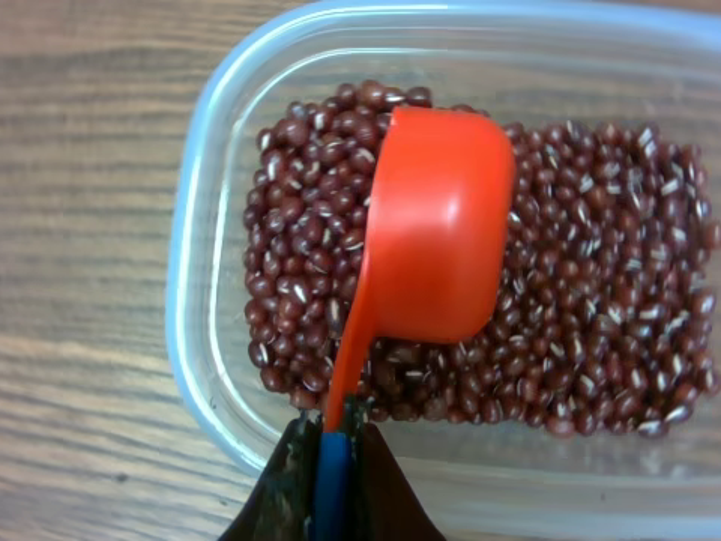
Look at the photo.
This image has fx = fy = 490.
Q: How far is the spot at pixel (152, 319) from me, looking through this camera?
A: Its depth is about 18.0 centimetres.
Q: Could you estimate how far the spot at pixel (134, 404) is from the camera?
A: Close to 17.6 centimetres.
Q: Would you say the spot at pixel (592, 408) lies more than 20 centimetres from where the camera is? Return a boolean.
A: false
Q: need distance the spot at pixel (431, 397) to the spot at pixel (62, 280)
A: approx 14.3 centimetres
